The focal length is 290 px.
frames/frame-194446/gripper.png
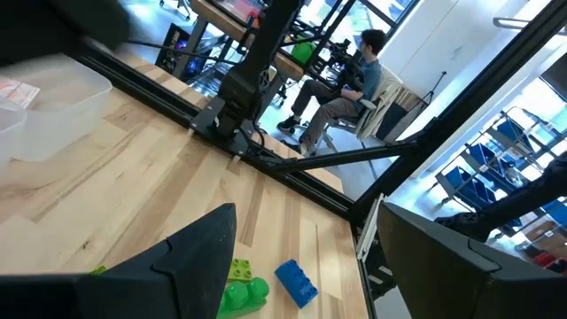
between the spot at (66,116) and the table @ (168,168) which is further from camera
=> the table @ (168,168)
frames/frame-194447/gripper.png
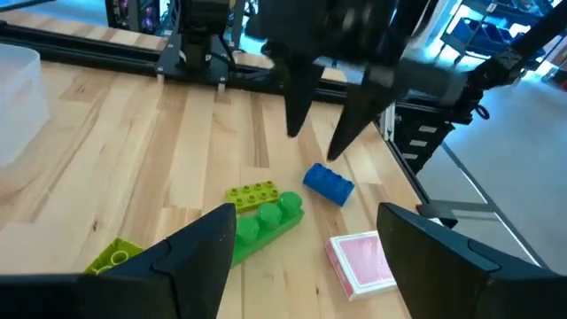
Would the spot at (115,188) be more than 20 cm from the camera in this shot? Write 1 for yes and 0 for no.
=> 1
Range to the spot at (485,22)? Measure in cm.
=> roughly 356.2 cm
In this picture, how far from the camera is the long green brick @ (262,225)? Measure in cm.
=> roughly 30.5 cm
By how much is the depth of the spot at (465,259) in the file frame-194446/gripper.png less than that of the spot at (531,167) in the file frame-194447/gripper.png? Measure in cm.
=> 235.1 cm
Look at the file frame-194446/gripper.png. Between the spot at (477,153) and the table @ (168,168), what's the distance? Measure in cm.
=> roughly 483.5 cm
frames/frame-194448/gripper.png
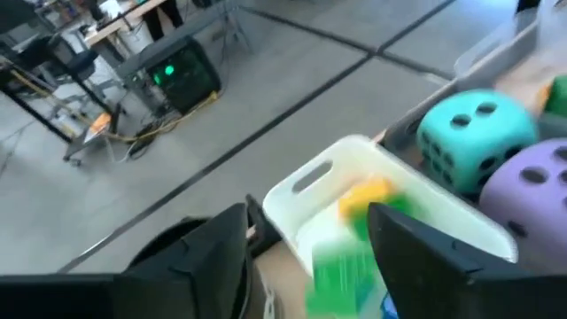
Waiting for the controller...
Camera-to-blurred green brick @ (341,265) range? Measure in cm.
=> roughly 27.8 cm
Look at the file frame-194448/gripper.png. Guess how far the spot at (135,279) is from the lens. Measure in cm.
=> roughly 3.8 cm
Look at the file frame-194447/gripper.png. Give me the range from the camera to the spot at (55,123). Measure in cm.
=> roughly 37.5 cm
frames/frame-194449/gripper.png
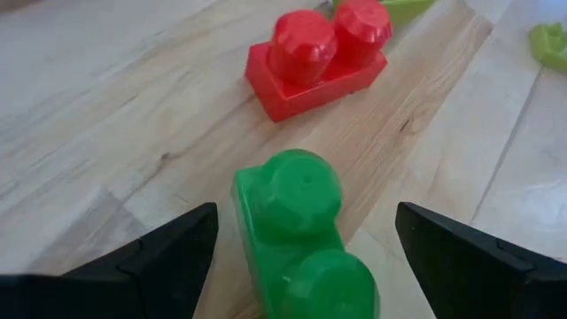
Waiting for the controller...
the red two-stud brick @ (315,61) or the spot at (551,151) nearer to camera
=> the red two-stud brick @ (315,61)
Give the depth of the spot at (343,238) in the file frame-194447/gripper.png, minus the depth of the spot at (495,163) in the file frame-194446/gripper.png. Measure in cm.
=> -368.3 cm
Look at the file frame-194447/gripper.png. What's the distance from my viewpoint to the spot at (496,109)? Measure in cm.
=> roughly 323.3 cm
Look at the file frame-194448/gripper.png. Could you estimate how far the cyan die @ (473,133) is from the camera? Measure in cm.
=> roughly 26.9 cm
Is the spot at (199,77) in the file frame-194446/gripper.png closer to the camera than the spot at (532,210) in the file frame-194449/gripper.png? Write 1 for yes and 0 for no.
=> 0
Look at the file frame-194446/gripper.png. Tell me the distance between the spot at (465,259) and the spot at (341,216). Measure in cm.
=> roughly 63.2 cm
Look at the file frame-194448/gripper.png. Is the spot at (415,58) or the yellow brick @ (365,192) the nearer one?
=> the yellow brick @ (365,192)
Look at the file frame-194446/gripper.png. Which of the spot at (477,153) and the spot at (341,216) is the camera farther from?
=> the spot at (477,153)
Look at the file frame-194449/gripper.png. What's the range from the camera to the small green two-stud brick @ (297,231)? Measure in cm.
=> roughly 8.6 cm
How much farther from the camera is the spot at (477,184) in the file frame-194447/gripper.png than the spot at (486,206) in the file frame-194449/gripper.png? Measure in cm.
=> 189.1 cm
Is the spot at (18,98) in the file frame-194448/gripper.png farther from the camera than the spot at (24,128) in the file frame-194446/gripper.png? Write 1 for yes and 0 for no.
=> 1
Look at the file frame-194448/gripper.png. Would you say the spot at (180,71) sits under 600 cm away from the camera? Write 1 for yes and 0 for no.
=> 1
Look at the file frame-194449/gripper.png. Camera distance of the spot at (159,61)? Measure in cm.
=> roughly 12.9 cm
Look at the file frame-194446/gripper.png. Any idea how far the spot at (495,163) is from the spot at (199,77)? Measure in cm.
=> roughly 408.8 cm
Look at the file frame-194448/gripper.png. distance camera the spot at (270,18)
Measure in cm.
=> roughly 354.8 cm
